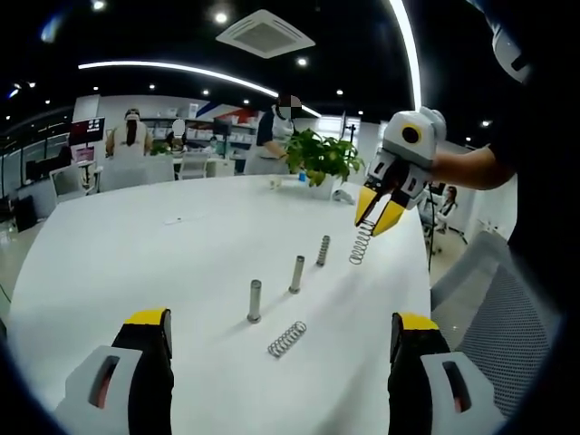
Quick sanity check: the surface at (337, 133) more than 1000 cm out from the camera? True or false?
false
How much distance separates the camera from the surface at (315, 205) in centimetres?
77.5 cm
I'd like the distance from the camera to the surface at (226, 182). Report lengths in centimetres.
103.5 cm
Which is closest to the camera between the surface at (198, 120) and the surface at (319, 193)?
the surface at (319, 193)
Let me know the depth of the surface at (236, 190). Report lengths in centimetres.
86.1 cm
